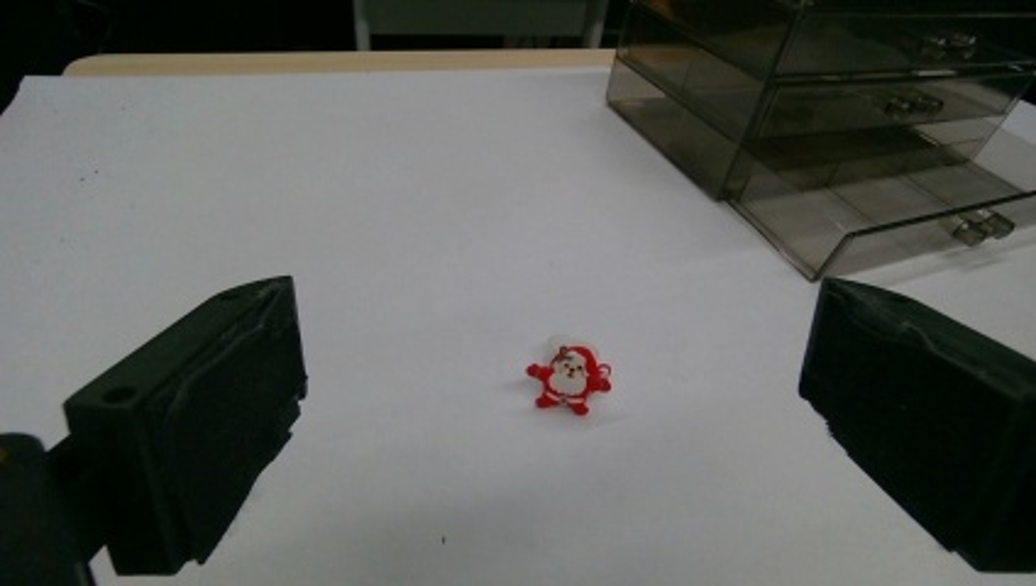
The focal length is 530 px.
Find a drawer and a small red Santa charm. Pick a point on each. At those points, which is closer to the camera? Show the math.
Drawer: pixel (829, 106), depth ≈ 28.3 cm
Small red Santa charm: pixel (572, 377), depth ≈ 18.2 cm
Depths: 18.2 < 28.3
Closer: small red Santa charm
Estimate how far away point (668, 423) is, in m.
0.189
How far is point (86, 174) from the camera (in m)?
0.256
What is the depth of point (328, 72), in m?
0.379
